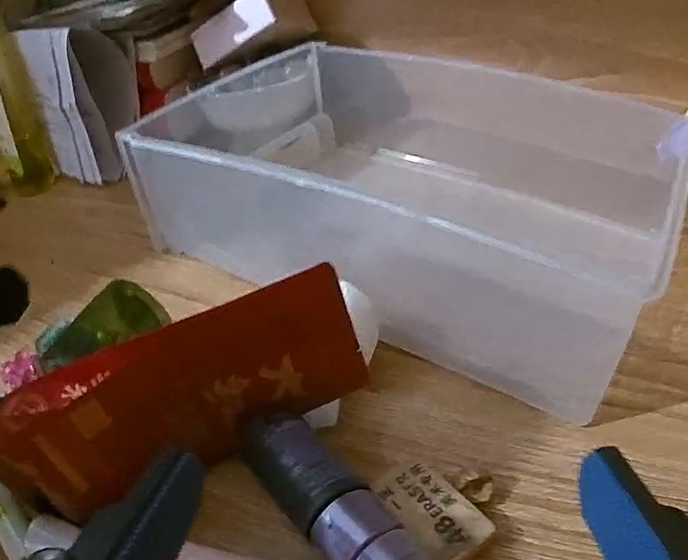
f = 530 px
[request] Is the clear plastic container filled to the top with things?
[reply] No, the container looks mostly empty.
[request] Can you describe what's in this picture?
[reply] A translucent plastic bin sits on a wood-grain surface, with a red envelope, a purple and black cylindrical item, an eraser and other clutter around it, and dark gripper fingers at the bottom edge.
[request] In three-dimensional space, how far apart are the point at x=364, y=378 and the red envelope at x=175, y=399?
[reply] The estimated distance from the red envelope at x=175, y=399 to the point at x=364, y=378 is 6.7 centimeters.
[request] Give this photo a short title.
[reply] Empty plastic bin beside desk clutter
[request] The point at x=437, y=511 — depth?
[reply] The point at x=437, y=511 sits 15.0 centimeters from the camera.
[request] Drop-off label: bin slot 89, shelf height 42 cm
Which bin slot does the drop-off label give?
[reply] The label gives bin slot 89.
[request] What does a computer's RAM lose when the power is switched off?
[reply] The data stored in it
